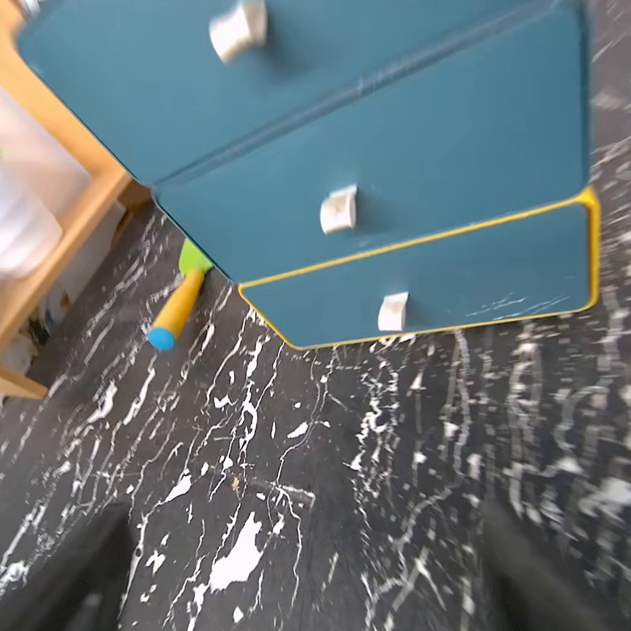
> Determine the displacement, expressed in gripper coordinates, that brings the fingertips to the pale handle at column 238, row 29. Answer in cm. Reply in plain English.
Shift 2.3 cm to the left, 10.2 cm up and 8.4 cm forward.
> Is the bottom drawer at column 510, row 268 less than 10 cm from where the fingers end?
no
